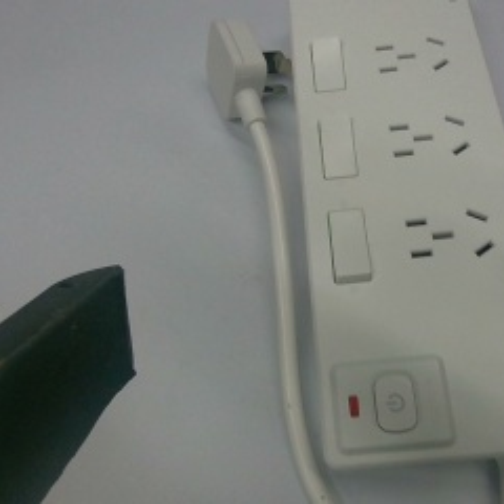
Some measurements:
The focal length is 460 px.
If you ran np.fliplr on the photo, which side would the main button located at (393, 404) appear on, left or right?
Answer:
Left
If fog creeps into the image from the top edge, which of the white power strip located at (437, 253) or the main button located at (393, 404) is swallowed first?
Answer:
The white power strip
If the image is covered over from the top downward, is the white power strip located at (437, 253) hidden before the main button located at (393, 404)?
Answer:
Yes
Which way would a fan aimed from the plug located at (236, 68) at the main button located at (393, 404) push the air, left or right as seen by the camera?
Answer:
Right
